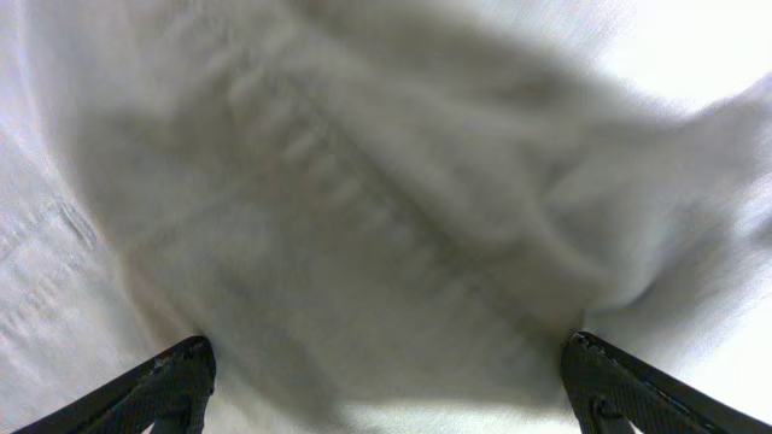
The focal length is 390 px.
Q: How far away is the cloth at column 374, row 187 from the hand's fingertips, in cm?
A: Roughly 4.2 cm
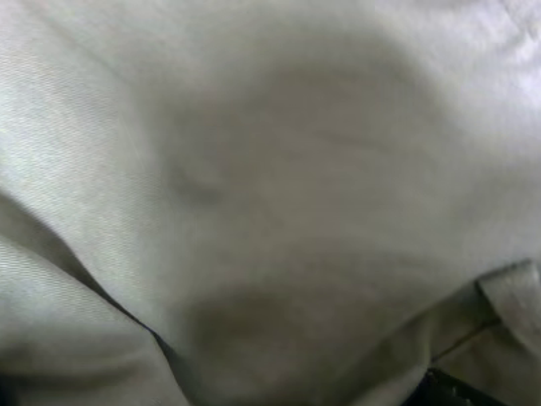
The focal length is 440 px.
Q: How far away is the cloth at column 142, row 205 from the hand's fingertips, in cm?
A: Roughly 4.3 cm
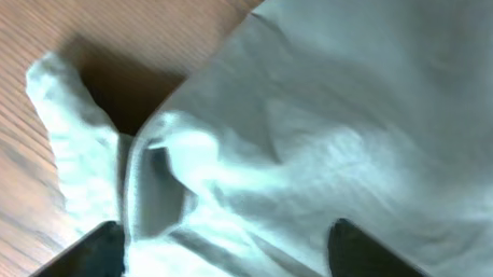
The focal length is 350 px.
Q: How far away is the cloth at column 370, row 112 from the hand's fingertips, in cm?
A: Roughly 18.3 cm
